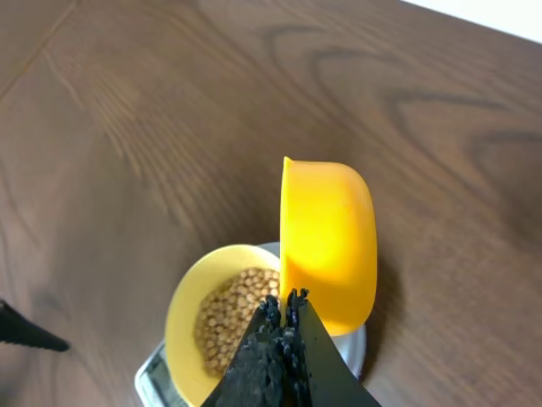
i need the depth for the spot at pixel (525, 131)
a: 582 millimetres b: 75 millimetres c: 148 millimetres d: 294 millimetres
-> d: 294 millimetres
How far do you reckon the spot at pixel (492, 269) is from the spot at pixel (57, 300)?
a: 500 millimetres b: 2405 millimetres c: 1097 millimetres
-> a: 500 millimetres
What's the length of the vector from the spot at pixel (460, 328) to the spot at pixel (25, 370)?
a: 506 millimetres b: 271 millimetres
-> a: 506 millimetres
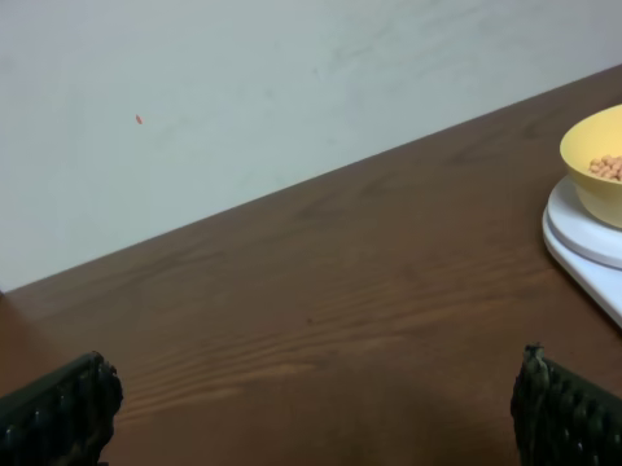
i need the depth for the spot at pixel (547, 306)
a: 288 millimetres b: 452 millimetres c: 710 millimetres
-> a: 288 millimetres
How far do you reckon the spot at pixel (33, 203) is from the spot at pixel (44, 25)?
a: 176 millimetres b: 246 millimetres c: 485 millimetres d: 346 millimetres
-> b: 246 millimetres
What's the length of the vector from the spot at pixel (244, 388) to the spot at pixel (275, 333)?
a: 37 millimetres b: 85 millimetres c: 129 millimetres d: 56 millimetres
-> d: 56 millimetres
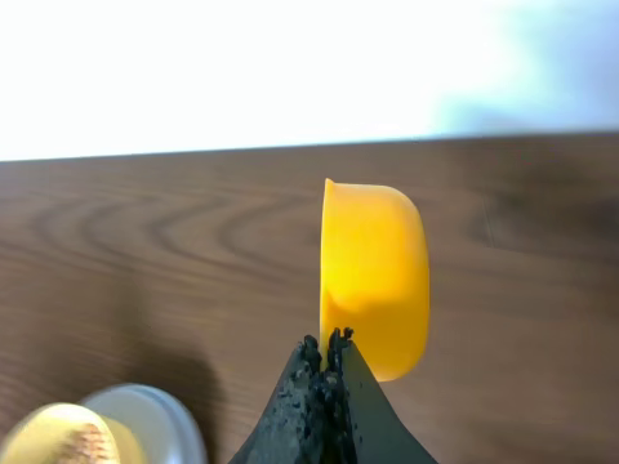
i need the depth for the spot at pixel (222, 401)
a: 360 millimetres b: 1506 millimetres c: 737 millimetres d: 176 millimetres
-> a: 360 millimetres
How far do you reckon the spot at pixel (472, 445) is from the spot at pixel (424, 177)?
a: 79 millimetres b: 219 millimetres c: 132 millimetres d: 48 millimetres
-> b: 219 millimetres
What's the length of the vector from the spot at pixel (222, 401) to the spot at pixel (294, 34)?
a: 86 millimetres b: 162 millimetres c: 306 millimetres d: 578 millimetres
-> c: 306 millimetres
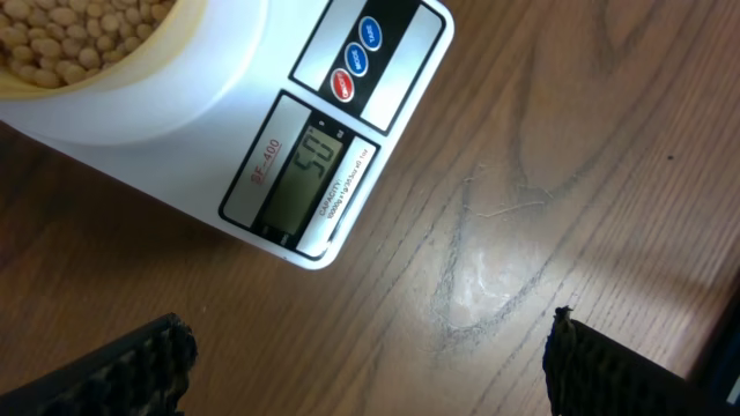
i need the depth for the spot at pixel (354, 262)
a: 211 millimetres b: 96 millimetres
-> a: 211 millimetres
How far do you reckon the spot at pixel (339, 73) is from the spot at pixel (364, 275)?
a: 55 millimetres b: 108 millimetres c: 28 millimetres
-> b: 108 millimetres
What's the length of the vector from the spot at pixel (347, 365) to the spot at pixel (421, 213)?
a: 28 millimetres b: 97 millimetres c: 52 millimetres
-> b: 97 millimetres
